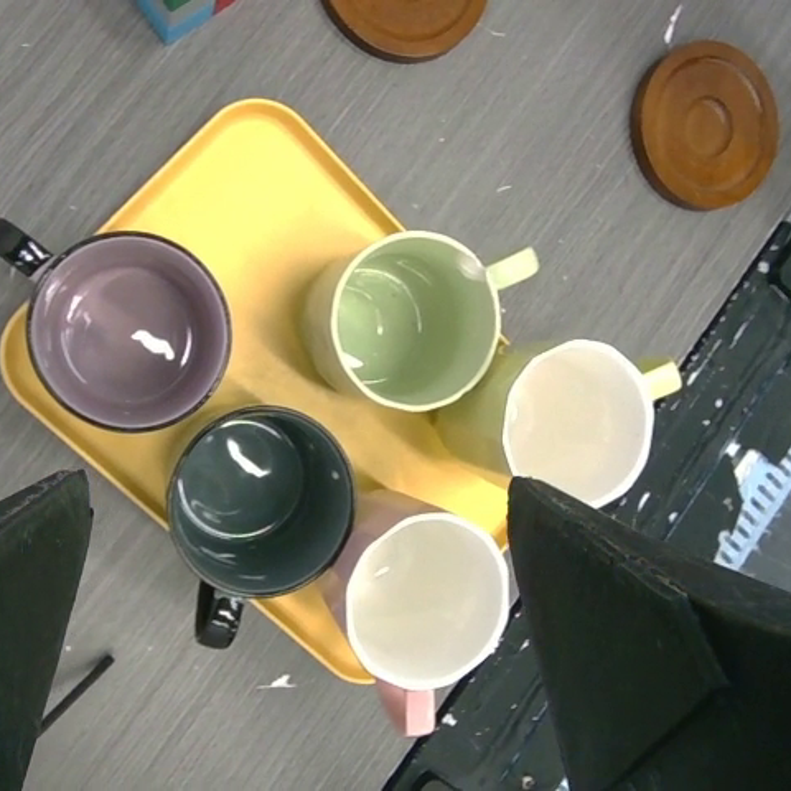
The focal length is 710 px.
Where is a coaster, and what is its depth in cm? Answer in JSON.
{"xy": [702, 102], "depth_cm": 47.3}
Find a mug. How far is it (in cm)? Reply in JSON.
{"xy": [402, 312], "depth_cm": 43.3}
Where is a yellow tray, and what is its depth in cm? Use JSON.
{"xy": [257, 198], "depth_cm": 41.4}
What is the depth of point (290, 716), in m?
0.437
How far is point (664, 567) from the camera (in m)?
0.092
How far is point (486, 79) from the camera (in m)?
0.443
